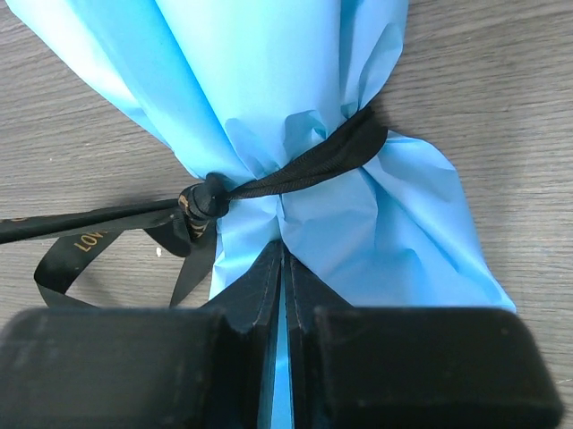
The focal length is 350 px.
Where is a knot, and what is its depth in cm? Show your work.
Pixel: (203, 201)
Edges: (186, 213), (225, 189)
Apparent size = √((225 − 186)² + (213 − 189)²) = 46 px
Real size ≈ 1.6 cm
Distance from the camera = focal length × real size ÷ apparent size = 350 × 1.6 ÷ 46 = 12.2 cm
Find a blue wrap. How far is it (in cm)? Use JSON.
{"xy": [242, 84], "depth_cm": 10.9}
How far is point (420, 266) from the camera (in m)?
0.139
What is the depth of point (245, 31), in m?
0.102
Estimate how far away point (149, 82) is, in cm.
10.5
